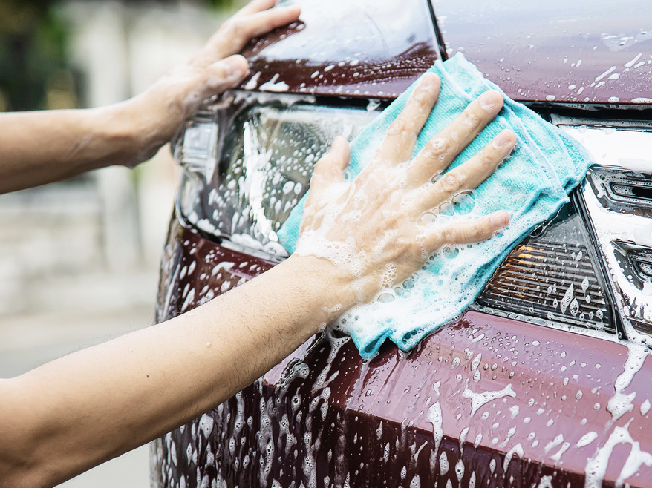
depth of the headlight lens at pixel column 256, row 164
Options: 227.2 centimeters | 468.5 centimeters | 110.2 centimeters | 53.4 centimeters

110.2 centimeters

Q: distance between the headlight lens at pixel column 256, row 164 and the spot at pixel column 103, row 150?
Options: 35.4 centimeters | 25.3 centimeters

35.4 centimeters

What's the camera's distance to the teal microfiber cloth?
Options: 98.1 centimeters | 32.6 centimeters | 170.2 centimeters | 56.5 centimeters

98.1 centimeters

